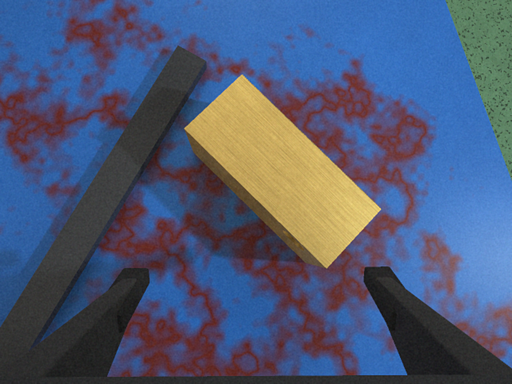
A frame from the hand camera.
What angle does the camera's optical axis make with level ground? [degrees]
82
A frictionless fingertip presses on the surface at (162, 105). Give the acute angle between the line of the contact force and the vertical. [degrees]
0
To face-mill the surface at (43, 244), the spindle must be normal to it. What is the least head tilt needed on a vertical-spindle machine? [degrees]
0
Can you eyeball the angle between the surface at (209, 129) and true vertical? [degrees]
90
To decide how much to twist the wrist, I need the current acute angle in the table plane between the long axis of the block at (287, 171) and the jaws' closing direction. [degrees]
45
